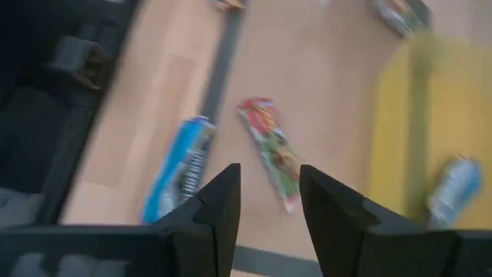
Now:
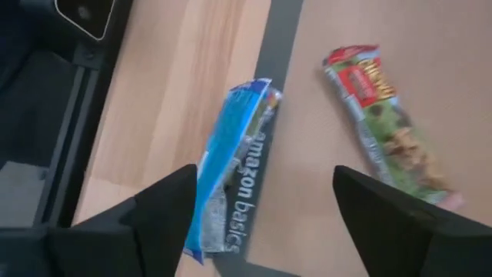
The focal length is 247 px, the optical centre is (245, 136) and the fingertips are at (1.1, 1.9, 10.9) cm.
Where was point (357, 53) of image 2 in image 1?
[259, 102]
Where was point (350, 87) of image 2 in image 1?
[254, 122]
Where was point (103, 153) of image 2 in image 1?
[90, 165]
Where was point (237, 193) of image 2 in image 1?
[183, 188]
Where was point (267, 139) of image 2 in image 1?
[205, 155]
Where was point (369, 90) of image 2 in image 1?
[264, 124]
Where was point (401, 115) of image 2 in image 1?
[281, 138]
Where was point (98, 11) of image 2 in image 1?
[97, 71]
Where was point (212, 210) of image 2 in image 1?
[167, 196]
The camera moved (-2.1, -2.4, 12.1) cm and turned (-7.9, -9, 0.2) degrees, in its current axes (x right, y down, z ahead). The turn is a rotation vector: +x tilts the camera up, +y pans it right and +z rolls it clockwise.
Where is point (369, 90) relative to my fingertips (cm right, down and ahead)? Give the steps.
In image 1: (264, 124)
Lens distortion: small
Corrected for the turn = (264, 124) rotated by (7.9, 9, -0.2) degrees = (304, 88)
Parallax in x = 304 - 369 = -65 px
Pixels from centre = 304 - 245 = 59 px
Depth = (focal length * move right - pixels from centre * move ahead) / parallax = (247 * (-2.1) - 59 * 12.1) / (-65) = (-518.7 - 713.9) / (-65) = -1232.6 / (-65) = 19.0 cm
Right of the camera = (x - centre x) * depth / focal length = (369 - 245) * 19.0 / 247 = 9.5 cm
Down from the camera = (y - centre y) * depth / focal length = (90 - 136) * 19.0 / 247 = -3.5 cm
Offset = (right, down, depth) - fingertips = (9.5, -3.5, 19.0) - (1.1, 1.9, 10.9) = (8.4, -5.4, 8.1) cm
Between the fingers? no
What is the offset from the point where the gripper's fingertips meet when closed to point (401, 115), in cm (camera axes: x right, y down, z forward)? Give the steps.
In image 1: (281, 138)
Lens distortion: small
Corrected for the turn = (281, 138) rotated by (7.9, 9, -0.2) degrees = (322, 103)
Parallax in x = 322 - 401 = -79 px
Pixels from centre = 322 - 245 = 77 px
Depth = (focal length * move right - pixels from centre * move ahead) / parallax = (247 * (-2.1) - 77 * 12.1) / (-79) = (-518.7 - 931.7) / (-79) = -1450.4 / (-79) = 18.4 cm
Right of the camera = (x - centre x) * depth / focal length = (401 - 245) * 18.4 / 247 = 11.6 cm
Down from the camera = (y - centre y) * depth / focal length = (115 - 136) * 18.4 / 247 = -1.6 cm
Offset = (right, down, depth) - fingertips = (11.6, -1.6, 18.4) - (1.1, 1.9, 10.9) = (10.5, -3.5, 7.5) cm
Between the fingers? no
